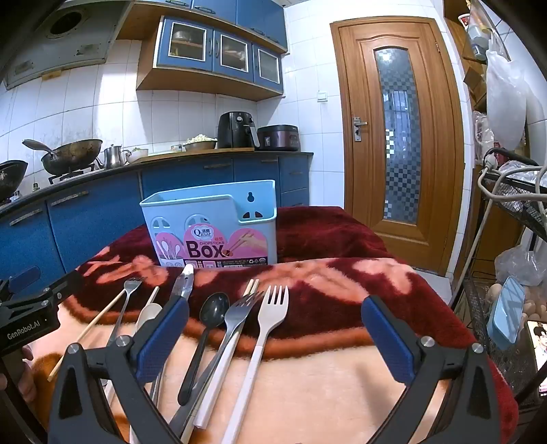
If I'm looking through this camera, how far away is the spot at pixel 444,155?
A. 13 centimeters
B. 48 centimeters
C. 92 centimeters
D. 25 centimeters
C
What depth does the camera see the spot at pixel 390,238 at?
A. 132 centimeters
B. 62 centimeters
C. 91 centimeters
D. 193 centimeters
A
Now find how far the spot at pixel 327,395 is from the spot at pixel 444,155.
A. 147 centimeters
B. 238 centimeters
A
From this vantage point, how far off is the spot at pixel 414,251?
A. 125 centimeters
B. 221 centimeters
A
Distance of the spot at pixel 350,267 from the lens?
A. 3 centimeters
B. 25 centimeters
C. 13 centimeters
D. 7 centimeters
B
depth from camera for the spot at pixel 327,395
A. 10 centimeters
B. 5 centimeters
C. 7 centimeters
A
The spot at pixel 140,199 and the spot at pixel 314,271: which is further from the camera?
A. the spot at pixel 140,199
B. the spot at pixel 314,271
A
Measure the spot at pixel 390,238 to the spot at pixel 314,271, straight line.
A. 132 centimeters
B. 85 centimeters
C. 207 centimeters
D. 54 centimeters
A
